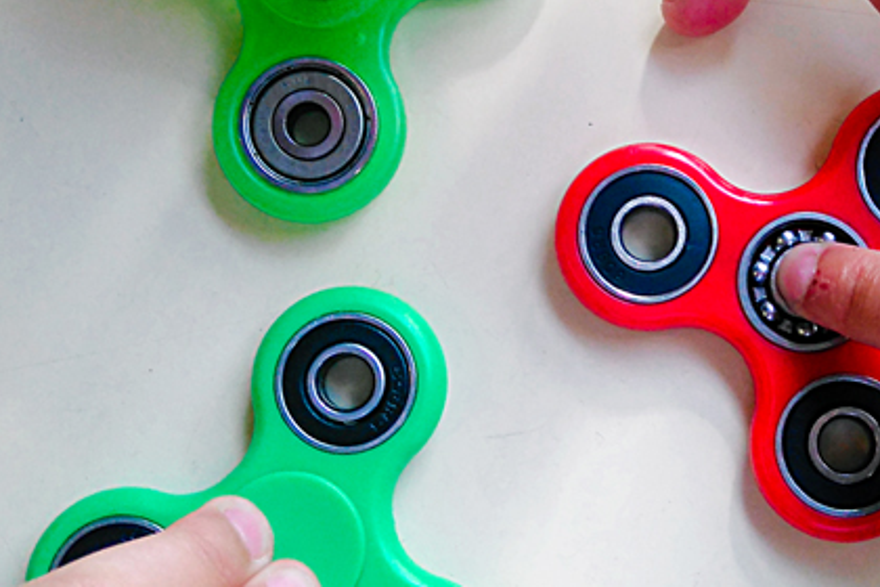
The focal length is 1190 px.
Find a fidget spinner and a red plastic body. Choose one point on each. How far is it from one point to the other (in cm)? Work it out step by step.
Fidget spinner: pixel (736, 254), depth ≈ 17.9 cm
Red plastic body: pixel (736, 325), depth ≈ 17.8 cm
Gap in the image plane ≈ 1.1 cm
Depth gap = 17.9 − 17.8 = 0.1 cm
Straight-line distance = √(gap in the image plane² + depth gap²) = √(1.1² + 0.1²) = 1.1 cm
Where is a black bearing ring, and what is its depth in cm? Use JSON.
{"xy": [317, 401], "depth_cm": 17.6}
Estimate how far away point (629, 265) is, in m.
0.177
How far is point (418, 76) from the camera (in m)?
0.184
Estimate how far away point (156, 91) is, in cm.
18.4
